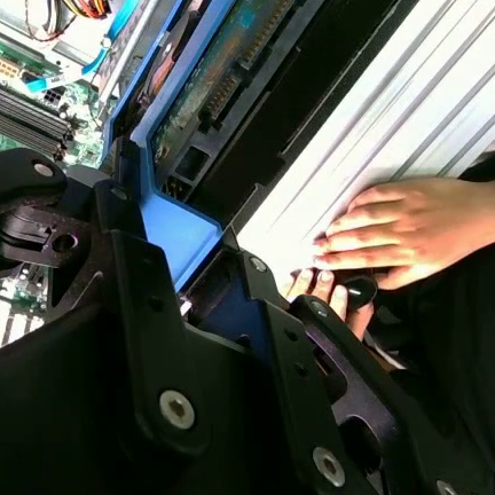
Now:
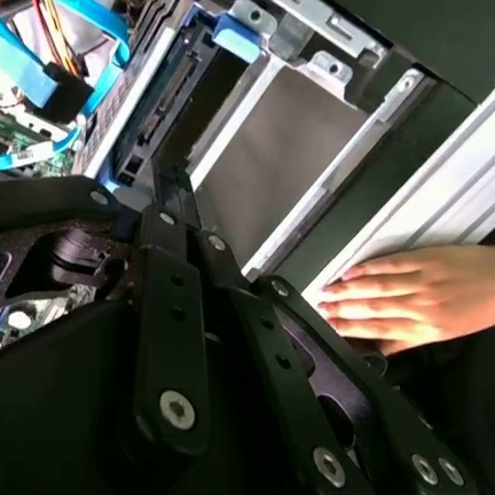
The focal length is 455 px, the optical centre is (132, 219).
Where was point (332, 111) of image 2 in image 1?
hidden
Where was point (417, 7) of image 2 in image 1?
out of view
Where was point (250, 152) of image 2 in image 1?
hidden
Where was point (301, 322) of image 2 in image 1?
on the gripper
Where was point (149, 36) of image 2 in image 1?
out of view
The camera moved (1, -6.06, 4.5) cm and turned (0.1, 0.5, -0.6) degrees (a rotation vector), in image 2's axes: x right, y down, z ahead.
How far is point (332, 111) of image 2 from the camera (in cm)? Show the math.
Match in image 1: hidden, so can't triangulate
Depth by eye: about 21.4 cm
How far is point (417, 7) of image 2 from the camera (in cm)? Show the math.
Match in image 1: out of view, so can't triangulate
Depth by eye: about 13.9 cm
